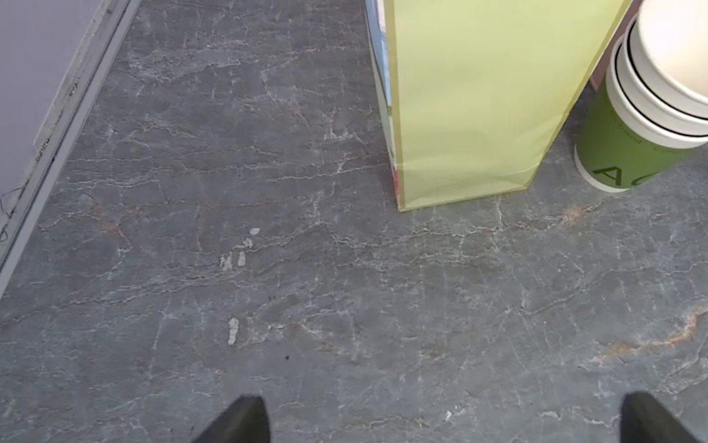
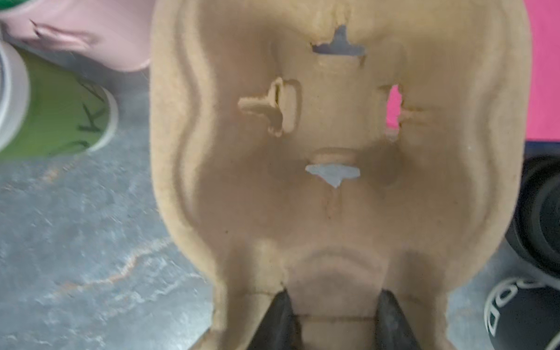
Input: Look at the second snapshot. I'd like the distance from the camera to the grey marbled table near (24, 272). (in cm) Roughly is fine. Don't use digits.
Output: thirty-five centimetres
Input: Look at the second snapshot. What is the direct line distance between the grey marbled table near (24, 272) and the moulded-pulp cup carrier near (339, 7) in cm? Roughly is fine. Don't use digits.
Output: thirty-eight centimetres
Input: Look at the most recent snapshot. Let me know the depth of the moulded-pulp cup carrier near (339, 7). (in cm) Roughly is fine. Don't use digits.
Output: eleven centimetres
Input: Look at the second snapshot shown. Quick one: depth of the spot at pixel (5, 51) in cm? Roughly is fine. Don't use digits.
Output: twenty-two centimetres
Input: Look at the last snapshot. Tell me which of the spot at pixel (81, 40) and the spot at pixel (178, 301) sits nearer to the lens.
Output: the spot at pixel (81, 40)
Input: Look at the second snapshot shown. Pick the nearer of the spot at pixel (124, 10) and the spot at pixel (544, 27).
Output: the spot at pixel (544, 27)
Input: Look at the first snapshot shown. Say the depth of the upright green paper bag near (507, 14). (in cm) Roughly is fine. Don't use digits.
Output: seventeen centimetres
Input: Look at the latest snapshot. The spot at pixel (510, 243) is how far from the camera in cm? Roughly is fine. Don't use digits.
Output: twenty-five centimetres
